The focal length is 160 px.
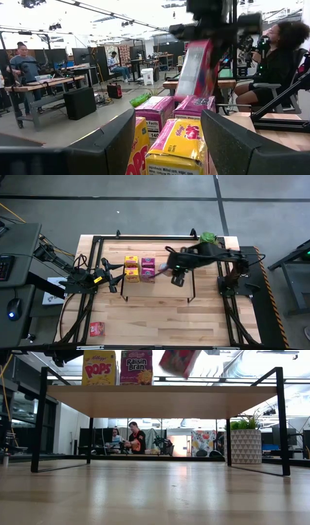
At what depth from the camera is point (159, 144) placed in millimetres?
127

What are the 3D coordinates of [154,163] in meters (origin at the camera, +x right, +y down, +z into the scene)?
(-0.001, 0.055, 0.114)

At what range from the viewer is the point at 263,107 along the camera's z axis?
2.050 feet

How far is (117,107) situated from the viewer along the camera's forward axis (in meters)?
4.07

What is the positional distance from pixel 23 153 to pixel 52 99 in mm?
4062

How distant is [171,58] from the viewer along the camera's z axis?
5753 mm

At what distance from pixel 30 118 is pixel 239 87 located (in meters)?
3.96

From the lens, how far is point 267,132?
1.969ft

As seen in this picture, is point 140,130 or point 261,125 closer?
point 140,130

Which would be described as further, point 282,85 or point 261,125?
point 282,85

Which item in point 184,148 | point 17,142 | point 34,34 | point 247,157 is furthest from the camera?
point 34,34

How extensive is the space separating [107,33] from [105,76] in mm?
1524

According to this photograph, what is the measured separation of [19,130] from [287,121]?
4303 millimetres

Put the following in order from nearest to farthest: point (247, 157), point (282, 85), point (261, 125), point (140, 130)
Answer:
point (247, 157)
point (140, 130)
point (261, 125)
point (282, 85)

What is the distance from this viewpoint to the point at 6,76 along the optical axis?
3337mm

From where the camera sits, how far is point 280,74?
146.7 centimetres

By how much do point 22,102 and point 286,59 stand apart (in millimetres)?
4760

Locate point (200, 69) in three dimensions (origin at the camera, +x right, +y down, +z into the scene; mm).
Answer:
(84, -32, 290)

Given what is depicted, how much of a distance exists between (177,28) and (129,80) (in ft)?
18.75

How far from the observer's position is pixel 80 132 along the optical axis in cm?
289.7

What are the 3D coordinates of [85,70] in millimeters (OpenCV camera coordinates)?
(-1971, -483, 4486)

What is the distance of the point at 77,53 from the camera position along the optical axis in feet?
15.39

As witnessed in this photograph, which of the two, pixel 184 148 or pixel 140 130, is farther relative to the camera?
pixel 140 130
